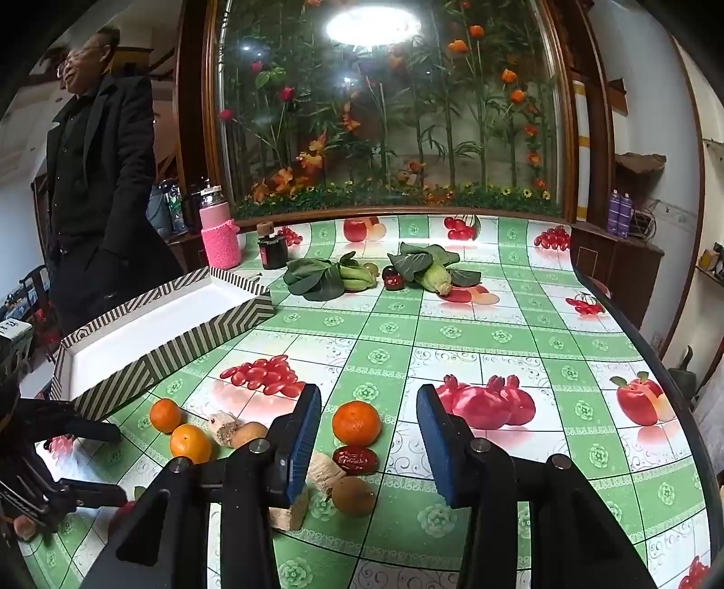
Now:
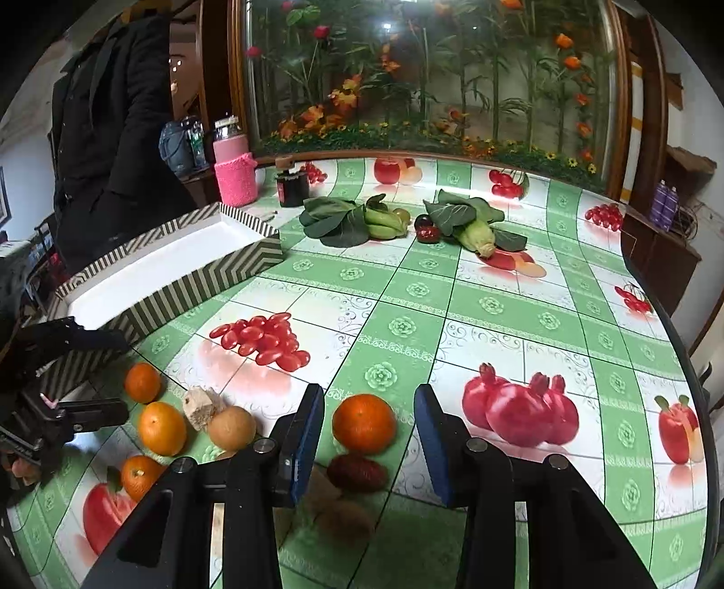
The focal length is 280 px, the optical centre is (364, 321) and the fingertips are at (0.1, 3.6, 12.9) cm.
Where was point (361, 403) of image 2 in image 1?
[352, 407]
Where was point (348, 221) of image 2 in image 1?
[326, 278]
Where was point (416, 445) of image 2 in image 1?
[399, 437]
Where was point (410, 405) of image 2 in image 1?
[392, 410]
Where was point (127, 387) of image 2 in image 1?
[152, 418]
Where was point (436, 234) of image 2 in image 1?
[401, 281]
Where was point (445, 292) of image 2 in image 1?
[411, 327]
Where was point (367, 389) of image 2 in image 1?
[356, 400]
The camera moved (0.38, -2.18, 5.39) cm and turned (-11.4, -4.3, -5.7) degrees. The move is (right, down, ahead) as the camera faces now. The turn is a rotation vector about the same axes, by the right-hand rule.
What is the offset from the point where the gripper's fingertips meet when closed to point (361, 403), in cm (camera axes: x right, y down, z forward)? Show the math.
Match in image 1: (352, 407)
Lens distortion: small
With the camera's turn undone = (352, 407) rotated by (11.4, 4.3, 5.7) degrees = (368, 348)
Disparity in y = 348 - 403 = -55 px
Pixels from centre = 348 - 321 = 27 px
Depth = (focal length · move down - pixels from centre · move ahead) / disparity = (280 · (-2.18) - 27 · 5.39) / (-55) = (-610.4 - 145.53) / (-55) = -755.93 / (-55) = 13.7 cm
Right of the camera = (x - centre x) · depth / focal length = (361 - 364) · 13.7 / 280 = -0.1 cm
Down from the camera = (y - centre y) · depth / focal length = (403 - 321) · 13.7 / 280 = 4.0 cm
Offset = (right, down, depth) - fingertips = (-0.1, 4.0, 13.7) - (0.1, 3.6, 12.9) = (-0.2, 0.4, 0.8) cm
Between the fingers? maybe
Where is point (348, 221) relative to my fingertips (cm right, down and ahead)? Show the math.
Match in image 1: (326, 278)
Lens distortion: small
With the camera's turn undone = (326, 278) rotated by (11.4, 4.3, 5.7) degrees = (353, 216)
Disparity in x = 353 - 348 = 5 px, too small to triangulate
Depth by eye ≈ 32.0 cm
Right of the camera ≈ -1.9 cm
Down from the camera ≈ -12.0 cm
Offset = (right, down, depth) - fingertips = (-1.9, -12.0, 32.0) - (0.1, 3.6, 12.9) = (-2.0, -15.6, 19.1) cm
Between the fingers? no
